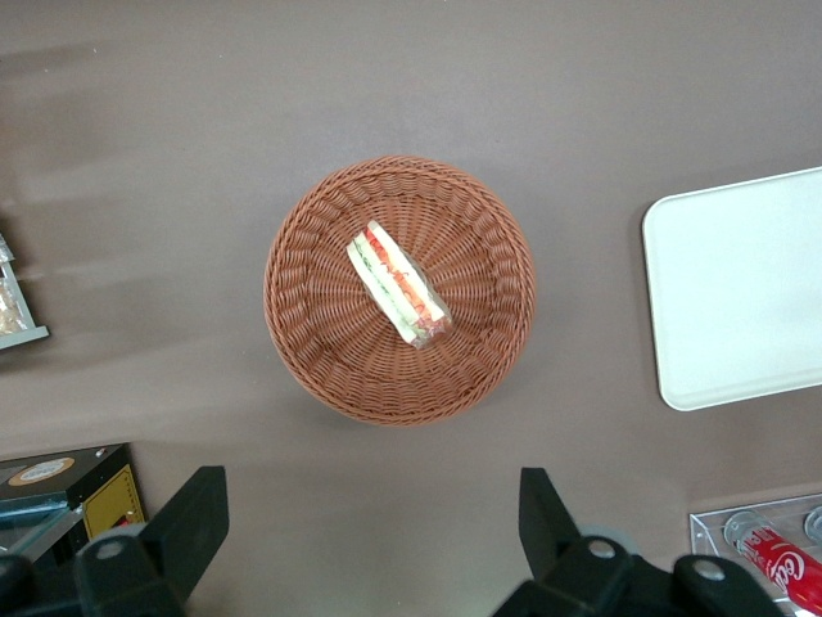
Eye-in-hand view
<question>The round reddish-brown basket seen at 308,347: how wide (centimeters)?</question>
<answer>about 29.1 cm</answer>
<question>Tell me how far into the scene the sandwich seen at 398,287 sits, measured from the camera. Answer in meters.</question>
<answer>about 0.495 m</answer>
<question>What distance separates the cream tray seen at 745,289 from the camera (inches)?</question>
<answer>about 23.7 in</answer>
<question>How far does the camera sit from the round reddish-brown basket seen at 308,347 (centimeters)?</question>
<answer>about 57.4 cm</answer>
